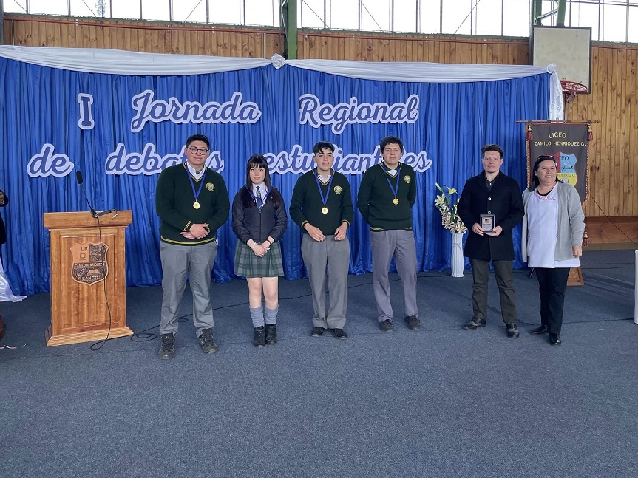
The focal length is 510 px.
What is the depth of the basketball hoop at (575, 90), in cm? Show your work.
Edge pixels: (562, 91), (589, 91)
True size across the line of sight ≈ 34.7 cm
Size in pixels = 589 - 562 = 27 px
Depth = focal length × true size / size in pixels = 510 × 34.7 / 27 = 655.4 cm
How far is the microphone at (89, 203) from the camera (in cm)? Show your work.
Edge pixels: (75, 172), (116, 214)
True size across the line of sight ≈ 43.3 cm
Size in pixels = √((116 - 75)² + (214 - 172)²) = 59 px
Depth = focal length × true size / size in pixels = 510 × 43.3 / 59 = 374.3 cm
